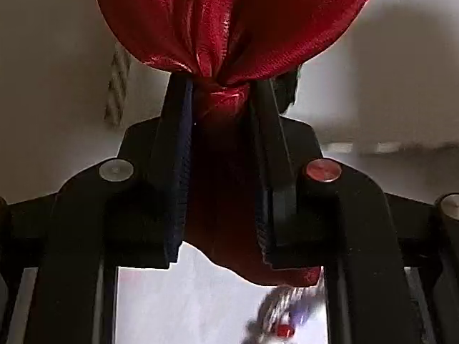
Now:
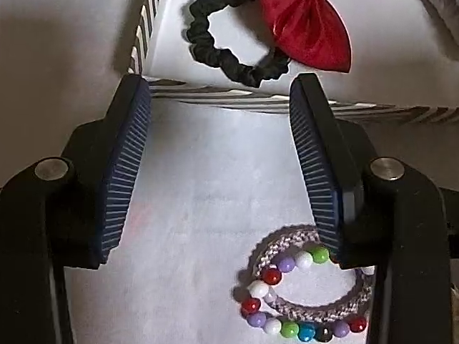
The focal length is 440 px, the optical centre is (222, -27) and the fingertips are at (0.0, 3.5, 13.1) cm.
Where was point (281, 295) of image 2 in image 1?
out of view
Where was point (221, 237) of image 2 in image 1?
[227, 289]
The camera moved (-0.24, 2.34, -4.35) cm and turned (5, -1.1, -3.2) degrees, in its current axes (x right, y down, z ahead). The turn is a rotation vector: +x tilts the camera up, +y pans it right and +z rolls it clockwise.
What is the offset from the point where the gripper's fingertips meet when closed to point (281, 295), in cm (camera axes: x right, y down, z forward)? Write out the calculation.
Match in image 1: out of view, so can't triangulate
Estimated depth ≈ 17.9 cm
Right of the camera ≈ 3.0 cm
Down from the camera ≈ 16.5 cm
From the fingertips = (right, down, depth) - fingertips = (3.0, 16.5, 17.9) - (0.0, 3.5, 13.1) = (3.0, 13.0, 4.8) cm
Between the fingers? no
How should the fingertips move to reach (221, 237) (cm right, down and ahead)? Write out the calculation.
Match in image 1: (227, 289)
Lens distortion: too large to triangulate
Estimated depth ≈ 19.8 cm
Right of the camera ≈ -0.1 cm
Down from the camera ≈ 13.7 cm
From the fingertips = (right, down, depth) - fingertips = (-0.1, 13.7, 19.8) - (0.0, 3.5, 13.1) = (-0.1, 10.2, 6.7) cm
Between the fingers? no
